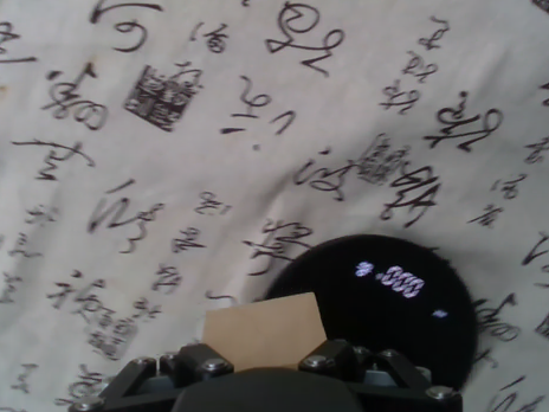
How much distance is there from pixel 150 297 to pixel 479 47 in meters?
0.249

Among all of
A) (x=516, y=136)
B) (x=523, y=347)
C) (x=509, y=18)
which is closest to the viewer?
(x=509, y=18)

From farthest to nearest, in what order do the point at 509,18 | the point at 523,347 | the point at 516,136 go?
the point at 523,347 > the point at 516,136 > the point at 509,18

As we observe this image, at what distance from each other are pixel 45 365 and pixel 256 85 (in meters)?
0.224

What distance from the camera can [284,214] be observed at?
0.333 m

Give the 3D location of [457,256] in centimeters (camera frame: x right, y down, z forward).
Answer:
(11.9, 3.3, 34.9)

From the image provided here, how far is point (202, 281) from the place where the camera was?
343 millimetres

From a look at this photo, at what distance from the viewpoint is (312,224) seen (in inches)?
13.33

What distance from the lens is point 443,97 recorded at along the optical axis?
311 mm

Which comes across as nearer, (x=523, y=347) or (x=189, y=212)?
(x=189, y=212)

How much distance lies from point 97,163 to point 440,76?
207 mm

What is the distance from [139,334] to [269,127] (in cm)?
15.9

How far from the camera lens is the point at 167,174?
0.321 meters

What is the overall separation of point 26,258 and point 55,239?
2.1 cm

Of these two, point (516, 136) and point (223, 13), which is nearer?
point (223, 13)

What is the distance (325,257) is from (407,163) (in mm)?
76

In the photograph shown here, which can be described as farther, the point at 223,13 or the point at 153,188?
the point at 153,188

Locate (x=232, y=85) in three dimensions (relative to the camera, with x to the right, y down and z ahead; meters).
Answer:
(-0.024, -0.070, 0.309)

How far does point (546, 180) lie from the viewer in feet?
1.117

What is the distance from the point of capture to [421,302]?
13.18 inches

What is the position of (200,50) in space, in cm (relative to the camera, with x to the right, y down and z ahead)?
(-4.2, -8.9, 30.5)

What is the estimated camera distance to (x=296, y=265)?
12.82 inches

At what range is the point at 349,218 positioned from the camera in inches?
13.38
